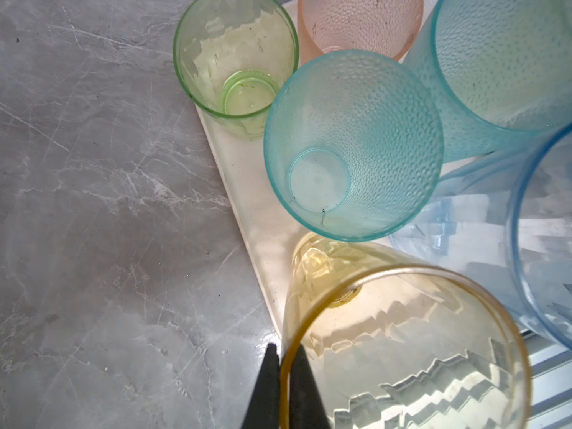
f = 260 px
nearer the camera? pixel [477, 355] or pixel [90, 11]
[1] pixel [477, 355]
[2] pixel [90, 11]
1
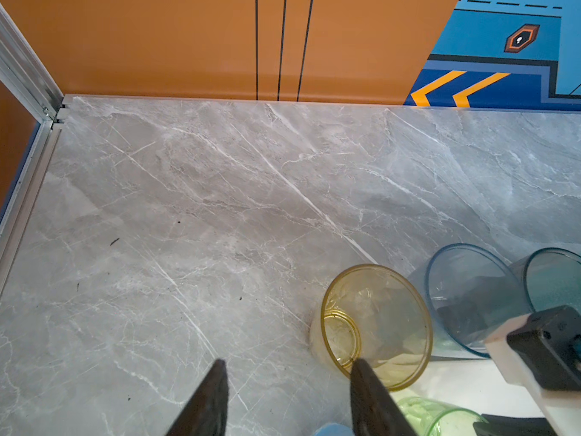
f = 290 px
nearer the camera? pixel [499, 284] or the marble table at [201, 228]
[1] pixel [499, 284]
[2] the marble table at [201, 228]
1
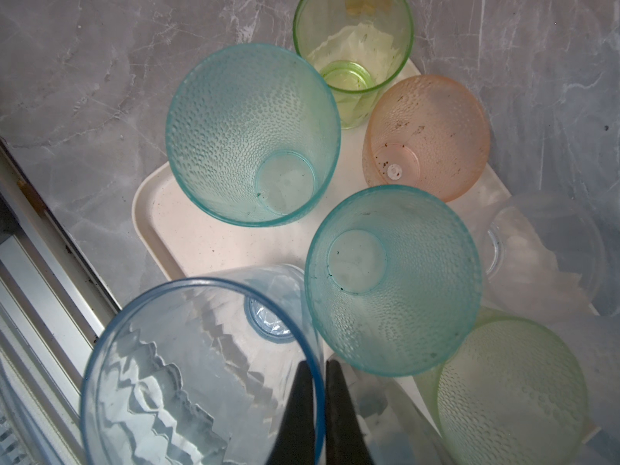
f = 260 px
nearer the camera? pixel [523, 139] or pixel [564, 382]
[1] pixel [564, 382]
[2] pixel [523, 139]
1
